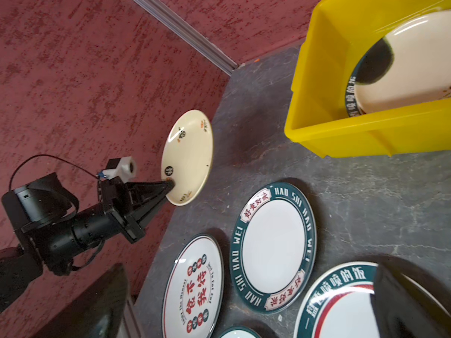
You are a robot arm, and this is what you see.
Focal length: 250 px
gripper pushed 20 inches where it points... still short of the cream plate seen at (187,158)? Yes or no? No.
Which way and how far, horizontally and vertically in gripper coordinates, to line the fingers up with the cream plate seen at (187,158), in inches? 4.2 inches left, 5.6 inches down.
